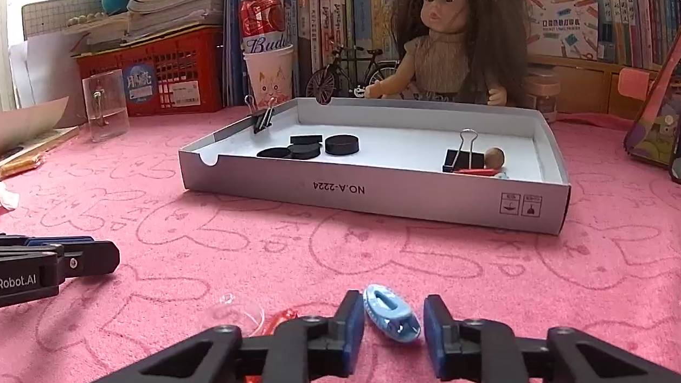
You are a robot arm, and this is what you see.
Between the doll located at (x=458, y=18) and the light blue oval clip, the one that comes first in depth is the light blue oval clip.
In reality, the light blue oval clip is 0.6 inches wide.
At its longest, the light blue oval clip measures roughly 1.2 inches.
